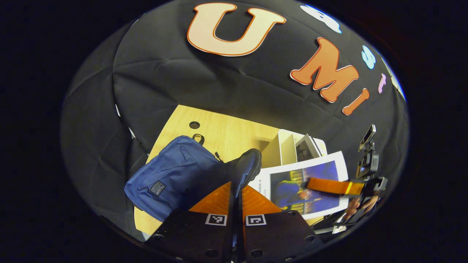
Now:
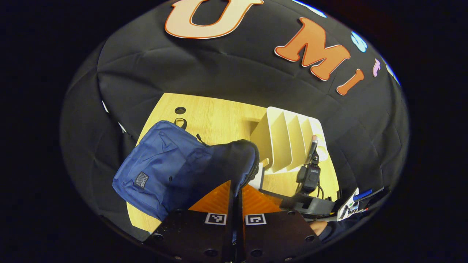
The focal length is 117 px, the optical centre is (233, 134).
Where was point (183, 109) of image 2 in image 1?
[197, 124]
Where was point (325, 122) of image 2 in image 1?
[329, 142]
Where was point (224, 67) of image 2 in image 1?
[241, 87]
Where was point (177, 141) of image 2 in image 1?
[197, 156]
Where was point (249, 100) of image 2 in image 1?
[260, 119]
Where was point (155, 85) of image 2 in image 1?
[171, 96]
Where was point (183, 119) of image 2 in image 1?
[200, 136]
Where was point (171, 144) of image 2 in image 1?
[190, 159]
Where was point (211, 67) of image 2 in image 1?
[229, 86]
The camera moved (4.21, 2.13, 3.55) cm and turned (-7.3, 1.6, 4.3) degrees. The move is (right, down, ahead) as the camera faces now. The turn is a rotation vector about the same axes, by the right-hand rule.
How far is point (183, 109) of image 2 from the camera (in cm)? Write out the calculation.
Match in image 1: (197, 124)
Lens distortion: too large to triangulate
Estimated depth ~ 54.5 cm
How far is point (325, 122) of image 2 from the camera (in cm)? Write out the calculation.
Match in image 1: (329, 142)
Lens distortion: too large to triangulate
Estimated depth ~ 87.2 cm
